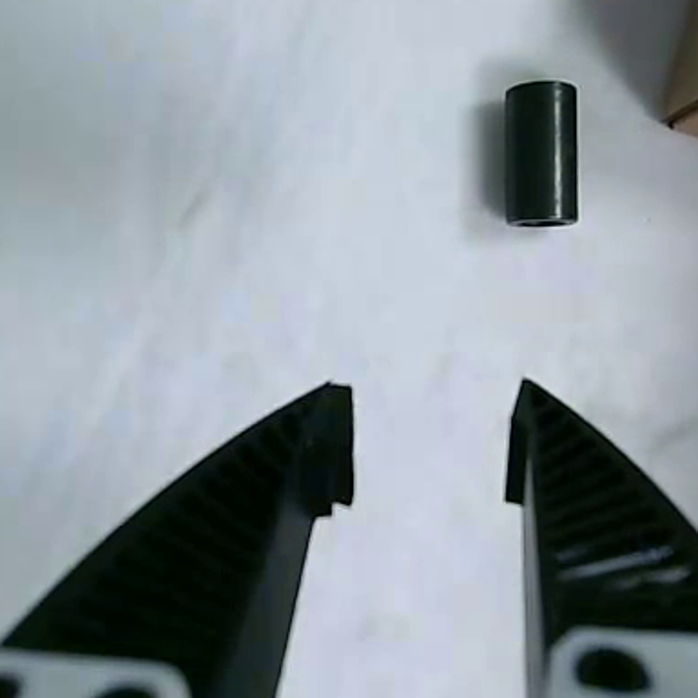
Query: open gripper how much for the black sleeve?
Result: A grasp on the black sleeve requires a jaw opening of about 1.9 centimeters.
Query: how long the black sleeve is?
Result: In real life, the black sleeve is about 3.7 centimeters long.
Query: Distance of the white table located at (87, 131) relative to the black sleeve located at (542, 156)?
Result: The segment joining the black sleeve and the white table has a length of 12.0 centimeters.
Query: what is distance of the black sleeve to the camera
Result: The distance between the lens and the black sleeve is 21.1 centimeters.
